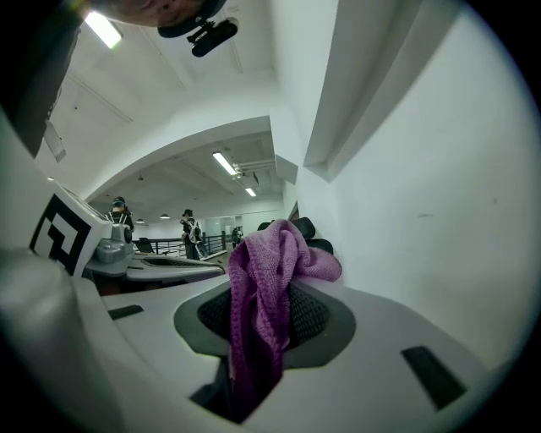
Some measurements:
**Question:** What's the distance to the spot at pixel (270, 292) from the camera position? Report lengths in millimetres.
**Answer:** Roughly 85 millimetres from the viewpoint.

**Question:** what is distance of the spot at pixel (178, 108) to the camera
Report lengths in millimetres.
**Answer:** Its depth is about 1276 millimetres.

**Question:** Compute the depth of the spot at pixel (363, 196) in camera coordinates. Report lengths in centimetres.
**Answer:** Looks like 47.1 centimetres.

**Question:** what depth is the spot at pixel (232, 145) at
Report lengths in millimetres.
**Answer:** 2891 millimetres, roughly.

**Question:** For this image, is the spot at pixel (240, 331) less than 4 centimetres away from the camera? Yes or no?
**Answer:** No

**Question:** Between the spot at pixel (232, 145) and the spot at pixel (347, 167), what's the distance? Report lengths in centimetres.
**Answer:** That's roughly 305.1 centimetres.

